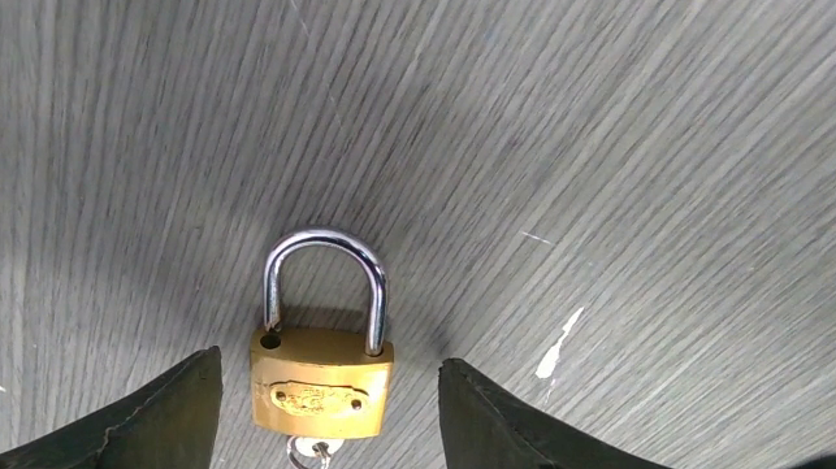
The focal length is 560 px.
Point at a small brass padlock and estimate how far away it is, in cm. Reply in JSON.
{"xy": [323, 369], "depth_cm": 14.2}
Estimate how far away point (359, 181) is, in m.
0.12
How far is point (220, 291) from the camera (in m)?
0.14
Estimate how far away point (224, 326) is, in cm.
15.1
